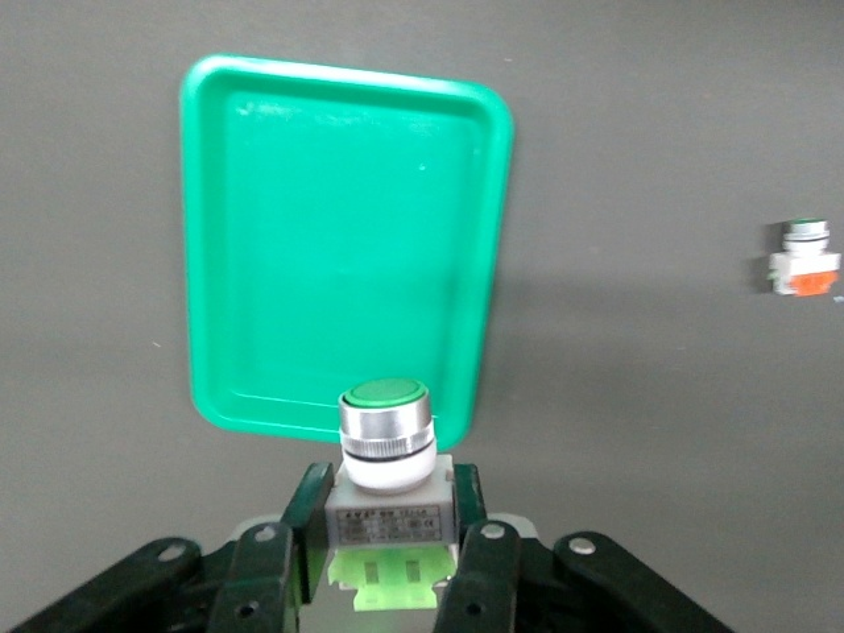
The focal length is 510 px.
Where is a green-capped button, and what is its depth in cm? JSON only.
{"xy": [388, 392], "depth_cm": 15.2}
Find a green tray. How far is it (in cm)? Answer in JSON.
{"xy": [344, 190], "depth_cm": 44.6}
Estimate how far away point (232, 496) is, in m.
0.553
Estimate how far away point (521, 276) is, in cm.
46.8
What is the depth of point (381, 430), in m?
0.141
